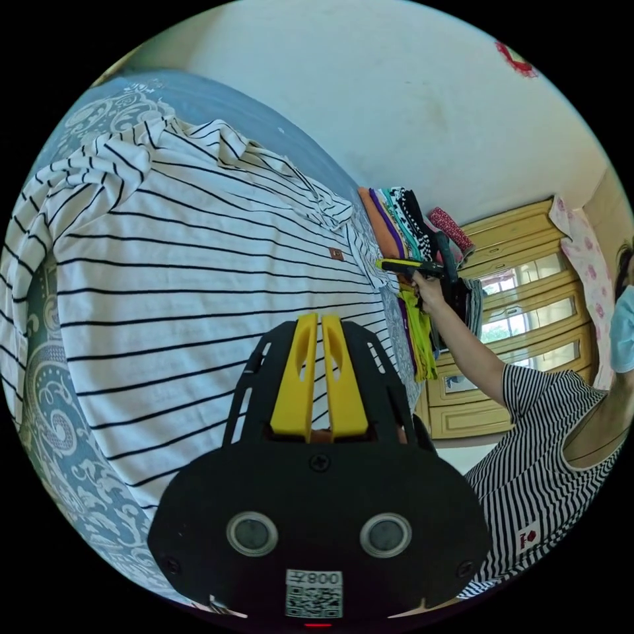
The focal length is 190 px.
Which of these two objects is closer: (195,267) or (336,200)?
(195,267)

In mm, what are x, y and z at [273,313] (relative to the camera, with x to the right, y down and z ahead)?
(-71, -15, 283)

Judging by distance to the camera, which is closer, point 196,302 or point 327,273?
point 196,302

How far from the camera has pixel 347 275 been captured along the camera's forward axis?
0.51 metres

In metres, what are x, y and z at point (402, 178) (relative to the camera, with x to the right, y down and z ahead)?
(0.564, -0.981, 0.960)

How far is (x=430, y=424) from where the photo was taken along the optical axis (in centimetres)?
188.9

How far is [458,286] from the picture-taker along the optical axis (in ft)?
3.80

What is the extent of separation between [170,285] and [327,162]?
2.874 ft

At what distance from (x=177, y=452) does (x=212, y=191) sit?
1.189 ft

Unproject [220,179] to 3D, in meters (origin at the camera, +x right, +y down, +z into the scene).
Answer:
(-0.172, -0.251, 0.239)

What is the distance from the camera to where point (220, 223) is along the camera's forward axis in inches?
9.24

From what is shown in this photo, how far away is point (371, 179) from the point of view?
955mm

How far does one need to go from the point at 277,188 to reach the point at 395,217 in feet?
2.37

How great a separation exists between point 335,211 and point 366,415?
2.095ft

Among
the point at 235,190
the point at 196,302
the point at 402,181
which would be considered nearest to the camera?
the point at 196,302

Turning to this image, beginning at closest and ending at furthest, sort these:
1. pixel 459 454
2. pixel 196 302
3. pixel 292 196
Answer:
pixel 196 302
pixel 292 196
pixel 459 454

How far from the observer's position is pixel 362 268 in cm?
59.9

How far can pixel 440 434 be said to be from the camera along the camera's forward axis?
181.3cm

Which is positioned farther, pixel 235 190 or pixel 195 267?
pixel 235 190

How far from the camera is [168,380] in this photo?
0.492ft

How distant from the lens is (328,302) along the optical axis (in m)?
0.41

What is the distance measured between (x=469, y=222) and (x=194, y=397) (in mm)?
2622

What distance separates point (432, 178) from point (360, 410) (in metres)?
1.61
